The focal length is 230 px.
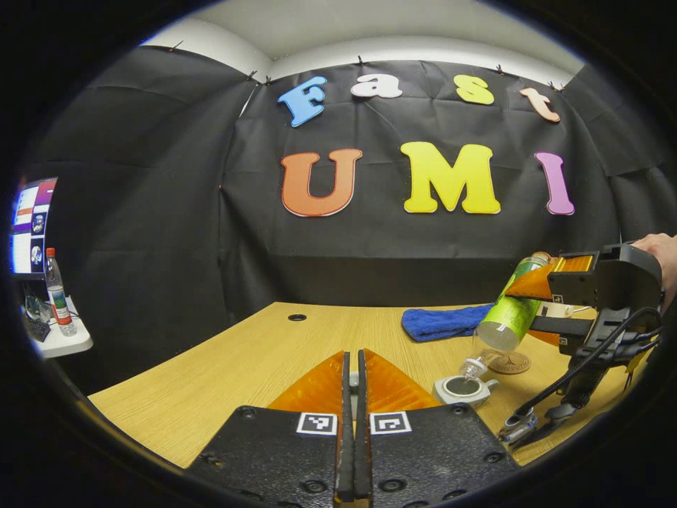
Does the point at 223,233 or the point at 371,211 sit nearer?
the point at 371,211

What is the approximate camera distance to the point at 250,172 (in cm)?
81.0

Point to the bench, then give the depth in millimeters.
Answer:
(238,360), 332 millimeters

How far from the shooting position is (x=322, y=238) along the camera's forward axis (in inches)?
29.42

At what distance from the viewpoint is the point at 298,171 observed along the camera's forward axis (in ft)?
2.604

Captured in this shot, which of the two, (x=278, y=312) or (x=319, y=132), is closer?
(x=278, y=312)

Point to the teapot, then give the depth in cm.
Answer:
[462,386], 17.5 cm

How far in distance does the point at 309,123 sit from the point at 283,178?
31.4cm

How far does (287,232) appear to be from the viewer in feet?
2.556

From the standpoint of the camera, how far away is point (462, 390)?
0.556 feet

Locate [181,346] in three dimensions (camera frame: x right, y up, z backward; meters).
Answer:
(-0.559, -0.362, -0.586)

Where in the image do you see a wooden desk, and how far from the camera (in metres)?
[266,353], 0.377 metres

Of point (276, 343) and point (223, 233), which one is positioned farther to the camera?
point (223, 233)

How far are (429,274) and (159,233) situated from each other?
0.892 meters

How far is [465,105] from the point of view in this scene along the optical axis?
62.1cm

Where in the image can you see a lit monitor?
(30, 228)

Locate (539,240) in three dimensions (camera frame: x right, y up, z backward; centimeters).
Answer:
(69.1, 6.1, -54.8)

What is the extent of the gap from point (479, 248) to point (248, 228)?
2.674ft

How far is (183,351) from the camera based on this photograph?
1.938 feet

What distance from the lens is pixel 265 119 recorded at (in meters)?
0.830

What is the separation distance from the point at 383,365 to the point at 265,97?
4.245 ft
